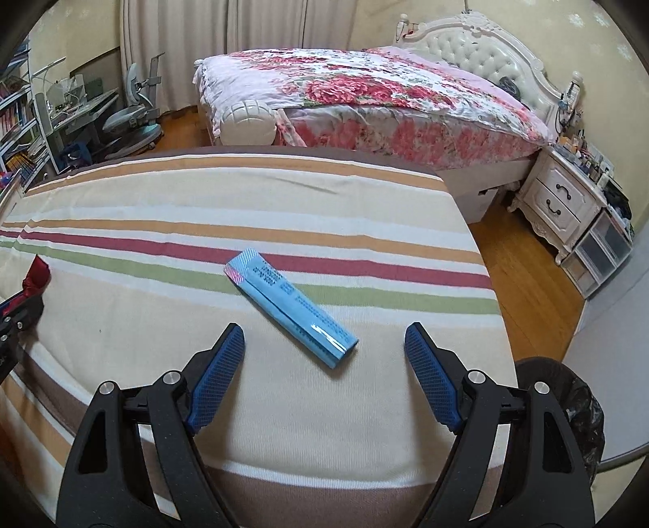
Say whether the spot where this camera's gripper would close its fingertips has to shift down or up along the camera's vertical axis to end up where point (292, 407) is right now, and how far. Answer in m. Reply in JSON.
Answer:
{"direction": "down", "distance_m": 0.028}

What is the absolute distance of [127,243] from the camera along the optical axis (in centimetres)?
14.7

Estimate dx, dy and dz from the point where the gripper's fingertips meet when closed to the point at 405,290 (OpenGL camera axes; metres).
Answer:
(0.046, 0.020, -0.010)

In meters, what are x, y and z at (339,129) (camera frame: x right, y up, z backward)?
(0.027, 0.258, -0.439)

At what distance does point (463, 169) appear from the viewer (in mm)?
762

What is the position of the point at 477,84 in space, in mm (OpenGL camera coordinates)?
(959, 1122, -1060)

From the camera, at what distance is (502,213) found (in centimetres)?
130.0

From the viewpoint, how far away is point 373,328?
0.406 ft

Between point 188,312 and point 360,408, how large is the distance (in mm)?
101

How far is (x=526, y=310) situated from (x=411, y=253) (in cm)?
115.8

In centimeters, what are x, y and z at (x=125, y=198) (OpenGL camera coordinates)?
(-19.4, 6.1, -18.0)

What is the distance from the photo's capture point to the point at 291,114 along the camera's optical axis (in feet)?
1.246

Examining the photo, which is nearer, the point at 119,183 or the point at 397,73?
the point at 119,183

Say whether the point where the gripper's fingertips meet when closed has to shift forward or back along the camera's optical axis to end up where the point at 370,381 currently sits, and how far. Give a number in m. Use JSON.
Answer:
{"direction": "back", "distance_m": 0.023}

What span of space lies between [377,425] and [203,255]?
13.8 centimetres

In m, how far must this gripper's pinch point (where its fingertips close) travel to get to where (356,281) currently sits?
0.033

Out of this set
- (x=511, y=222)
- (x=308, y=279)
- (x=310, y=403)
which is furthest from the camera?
(x=511, y=222)

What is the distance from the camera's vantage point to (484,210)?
3.770 ft

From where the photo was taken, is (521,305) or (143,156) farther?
(521,305)

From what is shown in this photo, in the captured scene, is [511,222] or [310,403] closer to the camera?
[310,403]

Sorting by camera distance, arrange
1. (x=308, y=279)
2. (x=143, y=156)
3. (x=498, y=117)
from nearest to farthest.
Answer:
1. (x=308, y=279)
2. (x=143, y=156)
3. (x=498, y=117)

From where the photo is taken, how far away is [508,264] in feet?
3.388

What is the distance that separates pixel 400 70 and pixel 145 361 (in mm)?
1356

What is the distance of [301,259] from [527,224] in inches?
70.86

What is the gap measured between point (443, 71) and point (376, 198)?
184.8cm

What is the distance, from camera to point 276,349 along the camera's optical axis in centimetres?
11.4

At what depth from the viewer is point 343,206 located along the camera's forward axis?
0.597 feet
